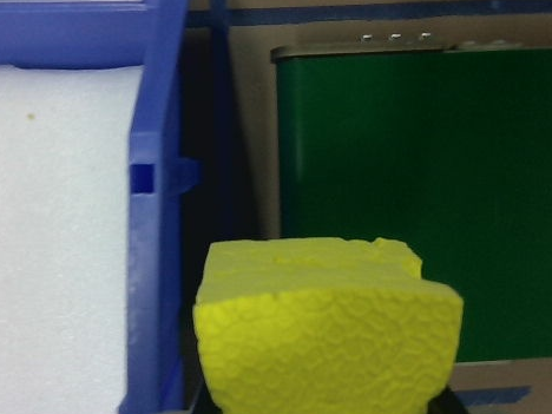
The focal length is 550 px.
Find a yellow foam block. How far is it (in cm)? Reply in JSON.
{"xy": [329, 343], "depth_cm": 12.8}
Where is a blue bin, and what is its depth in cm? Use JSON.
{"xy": [43, 14], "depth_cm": 26.7}
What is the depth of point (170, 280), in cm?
22.4
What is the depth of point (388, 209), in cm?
26.6
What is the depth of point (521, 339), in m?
0.268
